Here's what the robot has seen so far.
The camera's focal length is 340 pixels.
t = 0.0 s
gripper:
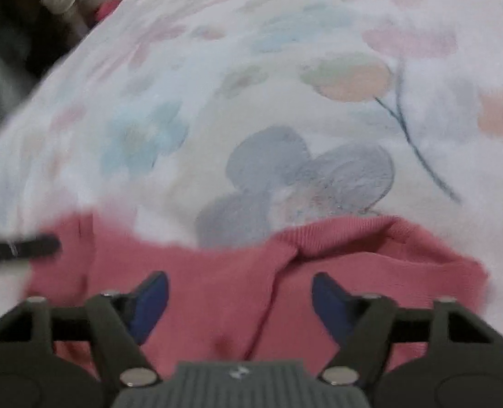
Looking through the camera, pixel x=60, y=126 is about 58.8 centimetres away.
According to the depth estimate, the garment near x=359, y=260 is 19.6 centimetres from the camera.
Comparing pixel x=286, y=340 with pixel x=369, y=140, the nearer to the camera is pixel x=286, y=340.
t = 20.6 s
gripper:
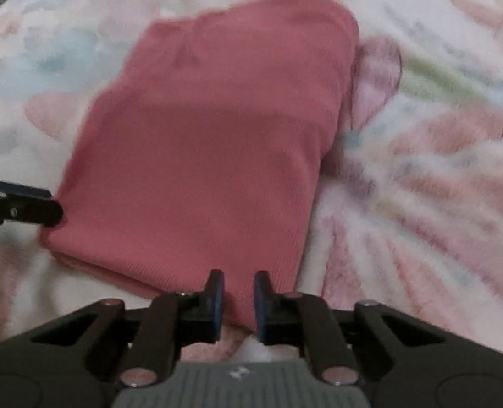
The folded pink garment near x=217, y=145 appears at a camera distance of 21.6 centimetres.
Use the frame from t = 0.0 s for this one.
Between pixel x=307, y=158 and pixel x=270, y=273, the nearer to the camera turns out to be pixel x=270, y=273.
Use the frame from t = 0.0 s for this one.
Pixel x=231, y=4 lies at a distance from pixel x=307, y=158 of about 48.7 centimetres.
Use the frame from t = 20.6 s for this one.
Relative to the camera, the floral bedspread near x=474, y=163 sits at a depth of 20.3 centimetres.
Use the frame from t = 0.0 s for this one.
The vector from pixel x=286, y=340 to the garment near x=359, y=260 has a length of 6.5 centimetres.
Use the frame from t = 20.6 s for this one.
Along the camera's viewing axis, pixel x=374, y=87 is 25.4 centimetres out.
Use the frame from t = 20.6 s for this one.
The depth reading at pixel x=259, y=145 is 20.8 centimetres.
